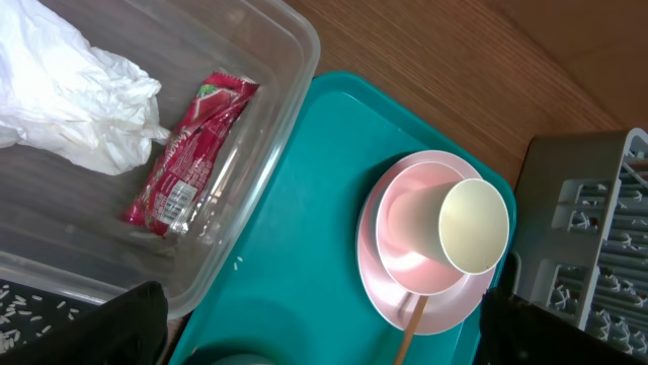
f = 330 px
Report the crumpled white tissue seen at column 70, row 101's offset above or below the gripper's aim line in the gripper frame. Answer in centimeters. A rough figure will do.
3 cm up
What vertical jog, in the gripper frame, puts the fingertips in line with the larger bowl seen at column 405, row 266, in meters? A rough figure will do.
0.15 m down
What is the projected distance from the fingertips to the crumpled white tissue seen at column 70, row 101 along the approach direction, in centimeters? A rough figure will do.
Roughly 13 cm
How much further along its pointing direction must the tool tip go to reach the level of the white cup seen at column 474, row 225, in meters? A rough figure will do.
Roughly 0.15 m
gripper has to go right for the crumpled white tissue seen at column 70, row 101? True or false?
False
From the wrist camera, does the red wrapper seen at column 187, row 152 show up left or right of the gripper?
Left
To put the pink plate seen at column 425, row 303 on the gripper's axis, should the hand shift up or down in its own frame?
Down
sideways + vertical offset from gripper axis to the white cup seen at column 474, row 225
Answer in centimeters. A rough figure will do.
12 cm right, 7 cm down
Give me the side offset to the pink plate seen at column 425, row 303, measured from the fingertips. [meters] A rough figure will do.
0.10 m right
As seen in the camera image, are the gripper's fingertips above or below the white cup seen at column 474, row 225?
Below
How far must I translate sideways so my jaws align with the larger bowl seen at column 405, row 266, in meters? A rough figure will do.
0.08 m right
